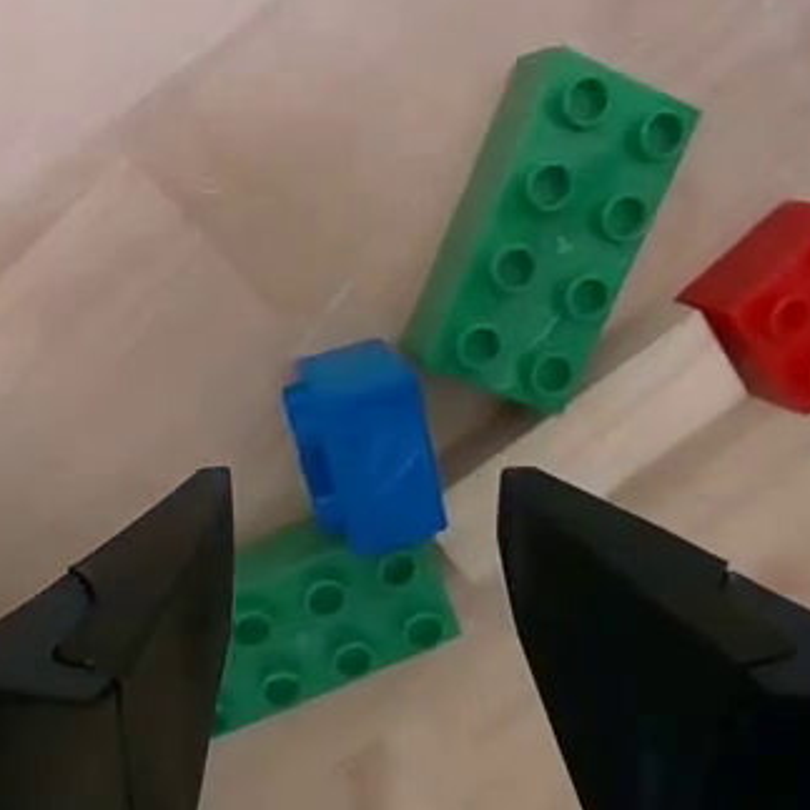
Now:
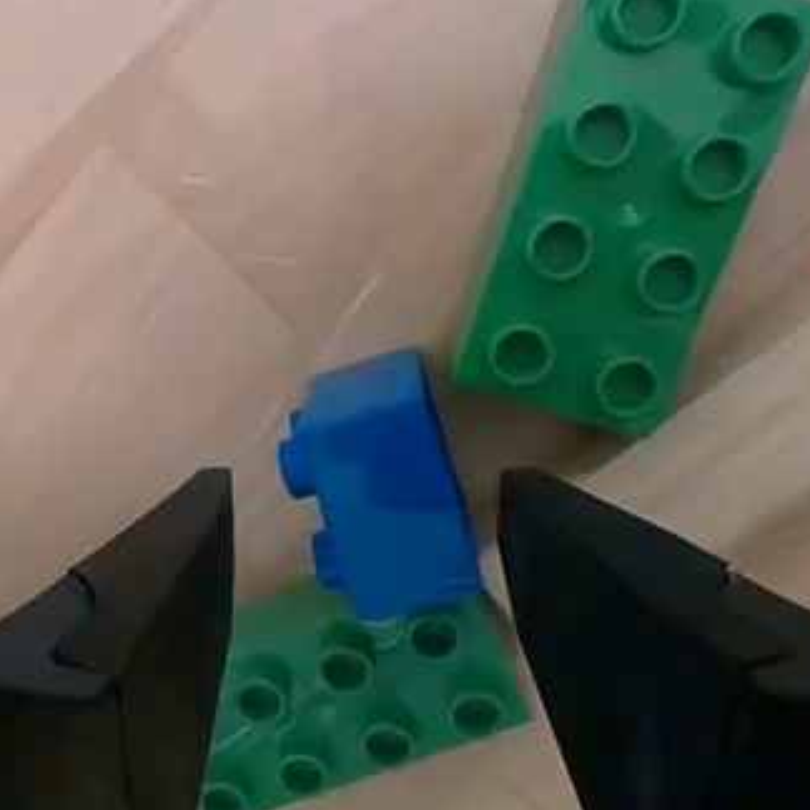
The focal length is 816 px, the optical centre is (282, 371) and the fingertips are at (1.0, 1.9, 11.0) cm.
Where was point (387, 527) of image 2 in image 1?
[376, 482]
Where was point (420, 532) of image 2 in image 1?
[402, 487]
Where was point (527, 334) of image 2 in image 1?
[487, 332]
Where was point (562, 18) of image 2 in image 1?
[518, 95]
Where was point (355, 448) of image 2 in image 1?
[358, 415]
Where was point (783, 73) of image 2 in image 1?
[670, 154]
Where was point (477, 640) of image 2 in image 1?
[430, 569]
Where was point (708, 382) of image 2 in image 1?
[598, 373]
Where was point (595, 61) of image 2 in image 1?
[548, 133]
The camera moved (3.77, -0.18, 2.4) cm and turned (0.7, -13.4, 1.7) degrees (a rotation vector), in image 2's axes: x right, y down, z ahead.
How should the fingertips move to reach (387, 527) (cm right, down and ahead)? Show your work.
Same point in image 1: (376, 482)
Lens distortion: small
With the camera's turn undone = (376, 482) rotated by (-0.7, 13.4, -1.7) degrees = (583, 493)
Disparity in x = 583 - 387 = 196 px
Pixels from centre = 583 - 282 = 301 px
Depth = (focal length * move right - pixels from centre * move ahead) / disparity = (816 * 3.77 - 301 * 2.4) / 196 = (3076.32 - 722.4) / 196 = 2353.92 / 196 = 12.0 cm
Right of the camera = (x - centre x) * depth / focal length = (387 - 282) * 12.0 / 816 = 1.5 cm
Down from the camera = (y - centre y) * depth / focal length = (527 - 371) * 12.0 / 816 = 2.3 cm
From the fingertips = (right, down, depth) - fingertips = (1.5, 2.3, 12.0) - (1.0, 1.9, 11.0) = (0.5, 0.4, 1.0) cm
Between the fingers? maybe
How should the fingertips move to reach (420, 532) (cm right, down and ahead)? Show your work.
Same point in image 1: (402, 487)
Lens distortion: small
With the camera's turn undone = (402, 487) rotated by (-0.7, 13.4, -1.7) degrees = (612, 498)
Disparity in x = 612 - 420 = 192 px
Pixels from centre = 612 - 282 = 330 px
Depth = (focal length * move right - pixels from centre * move ahead) / disparity = (816 * 3.77 - 330 * 2.4) / 192 = (3076.32 - 792) / 192 = 2284.32 / 192 = 11.9 cm
Right of the camera = (x - centre x) * depth / focal length = (420 - 282) * 11.9 / 816 = 2.0 cm
Down from the camera = (y - centre y) * depth / focal length = (532 - 371) * 11.9 / 816 = 2.3 cm
From the fingertips = (right, down, depth) - fingertips = (2.0, 2.3, 11.9) - (1.0, 1.9, 11.0) = (1.0, 0.4, 0.9) cm
Between the fingers? maybe
